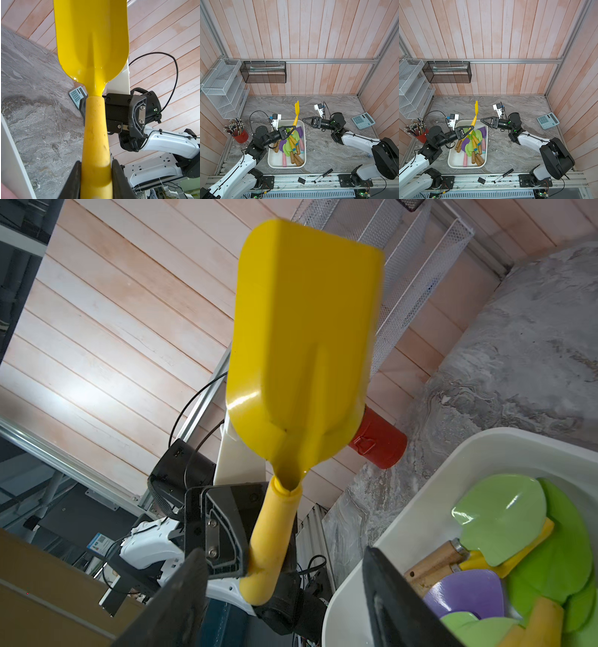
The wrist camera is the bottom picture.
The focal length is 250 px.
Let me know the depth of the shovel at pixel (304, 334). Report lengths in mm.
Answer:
approximately 94 millimetres
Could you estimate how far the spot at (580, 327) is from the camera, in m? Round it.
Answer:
approximately 0.35 metres
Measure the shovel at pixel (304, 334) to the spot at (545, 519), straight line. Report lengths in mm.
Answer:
approximately 304 millimetres
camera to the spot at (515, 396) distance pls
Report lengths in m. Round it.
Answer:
approximately 0.37 metres
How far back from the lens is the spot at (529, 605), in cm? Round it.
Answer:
approximately 24 centimetres
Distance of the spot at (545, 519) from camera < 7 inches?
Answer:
nope
